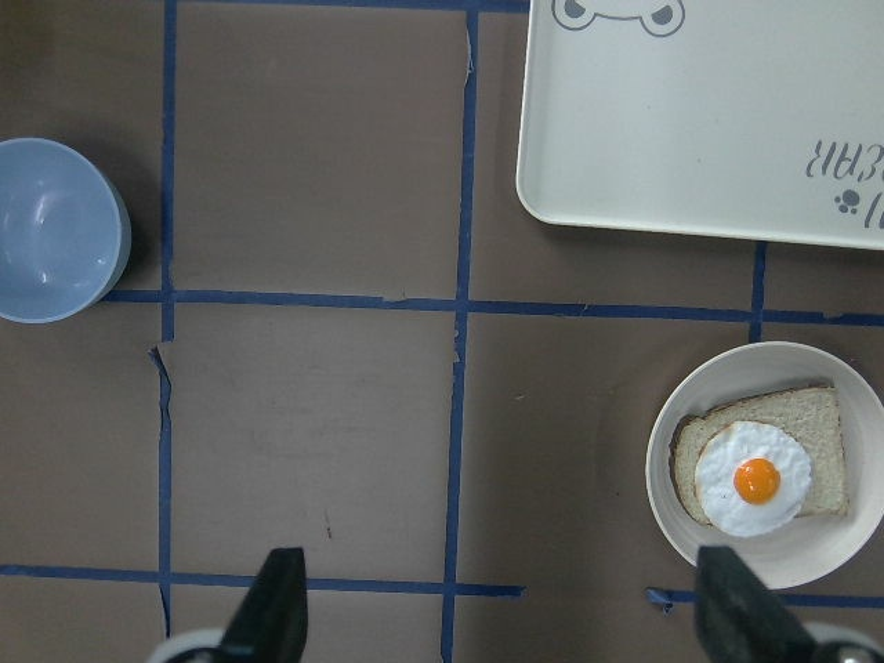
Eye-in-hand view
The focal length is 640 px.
fingers to the bread at (805, 413) forward along the tool axis ... 346 mm.
range to the fried egg at (753, 468) from gripper tips ... 409 mm.
gripper lateral delta to the bread at (805, 413) ... Right 270 mm.
